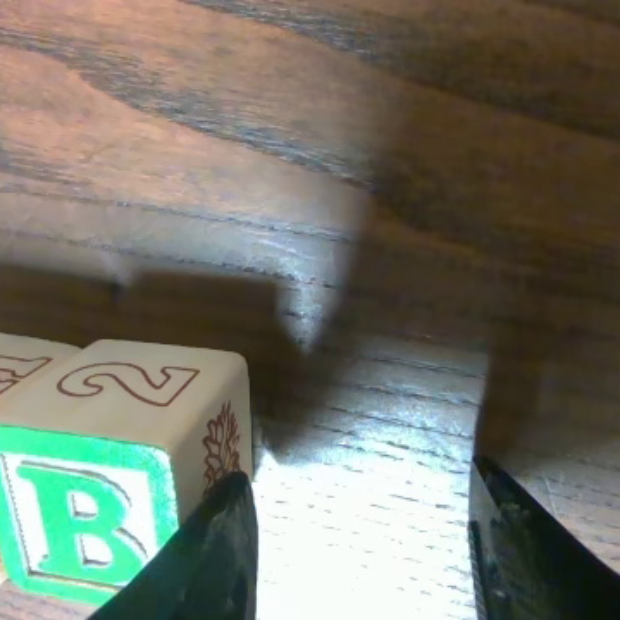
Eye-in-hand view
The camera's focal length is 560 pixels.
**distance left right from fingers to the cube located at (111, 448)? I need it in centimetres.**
Left 3.1 centimetres.

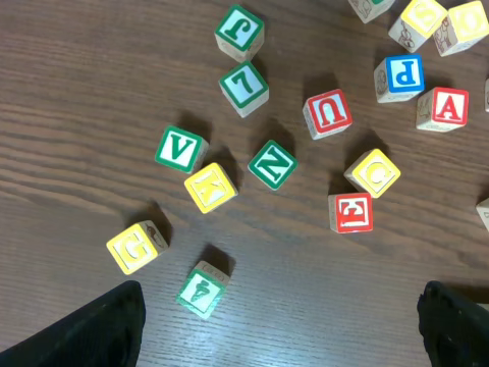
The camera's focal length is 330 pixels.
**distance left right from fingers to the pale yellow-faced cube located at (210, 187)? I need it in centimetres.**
Left 5.3 centimetres.

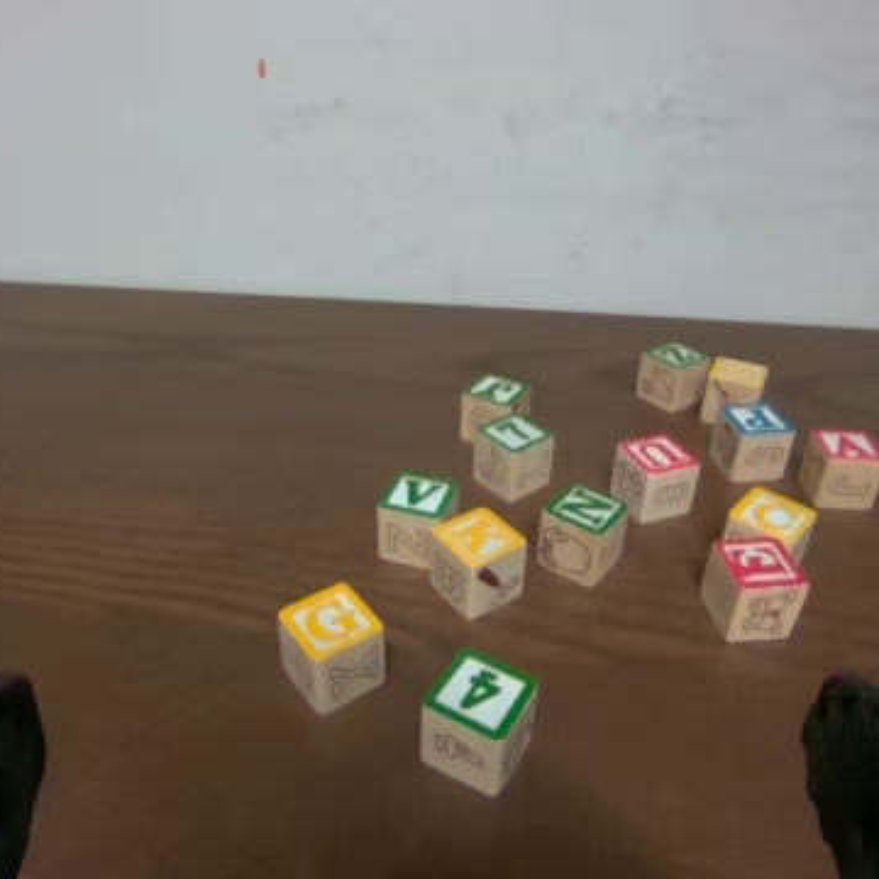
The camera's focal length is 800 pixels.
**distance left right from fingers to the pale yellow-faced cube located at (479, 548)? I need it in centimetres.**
Right 2.6 centimetres.

